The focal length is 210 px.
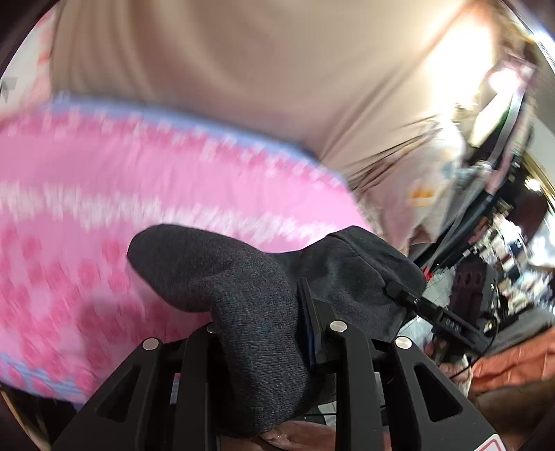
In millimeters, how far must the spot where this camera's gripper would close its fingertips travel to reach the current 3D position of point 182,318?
162

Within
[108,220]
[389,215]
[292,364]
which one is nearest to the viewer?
[292,364]

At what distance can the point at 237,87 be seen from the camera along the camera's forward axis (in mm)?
467

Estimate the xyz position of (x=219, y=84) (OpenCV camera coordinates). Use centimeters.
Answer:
(-15.3, -38.9, 44.7)

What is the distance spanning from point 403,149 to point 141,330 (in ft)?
3.168

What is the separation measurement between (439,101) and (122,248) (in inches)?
40.06

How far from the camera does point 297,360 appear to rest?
0.069 m

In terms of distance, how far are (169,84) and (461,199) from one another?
1052 mm

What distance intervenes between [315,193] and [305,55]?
1.373ft

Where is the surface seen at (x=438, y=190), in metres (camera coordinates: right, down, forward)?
(0.602, -0.159, 0.628)

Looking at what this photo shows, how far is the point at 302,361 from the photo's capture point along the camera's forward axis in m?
0.069

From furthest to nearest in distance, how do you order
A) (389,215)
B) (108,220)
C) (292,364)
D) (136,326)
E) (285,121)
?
(389,215)
(285,121)
(108,220)
(136,326)
(292,364)

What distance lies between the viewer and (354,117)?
2.065 ft

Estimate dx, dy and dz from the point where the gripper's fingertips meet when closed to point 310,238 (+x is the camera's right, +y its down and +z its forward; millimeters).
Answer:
(73, -24, 349)

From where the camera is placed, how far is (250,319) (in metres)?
0.075

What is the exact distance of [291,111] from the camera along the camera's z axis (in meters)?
0.581

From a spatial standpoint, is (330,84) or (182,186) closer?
(182,186)

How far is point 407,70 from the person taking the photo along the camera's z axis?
43.5 centimetres

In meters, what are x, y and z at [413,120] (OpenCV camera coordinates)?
(0.520, -0.431, 0.619)

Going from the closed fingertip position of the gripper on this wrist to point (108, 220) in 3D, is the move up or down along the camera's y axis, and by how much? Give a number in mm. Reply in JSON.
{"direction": "up", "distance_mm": 53}

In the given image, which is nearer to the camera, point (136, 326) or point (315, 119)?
point (136, 326)

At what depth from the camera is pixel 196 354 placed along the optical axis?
0.208 feet

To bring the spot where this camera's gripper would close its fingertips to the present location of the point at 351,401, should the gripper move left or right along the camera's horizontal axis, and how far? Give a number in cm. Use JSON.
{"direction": "right", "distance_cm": 2.0}

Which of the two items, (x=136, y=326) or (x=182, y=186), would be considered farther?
(x=182, y=186)

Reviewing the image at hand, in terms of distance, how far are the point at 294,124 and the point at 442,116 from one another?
0.610 meters

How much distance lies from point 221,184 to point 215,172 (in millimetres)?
42

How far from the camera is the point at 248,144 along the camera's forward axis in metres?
0.624
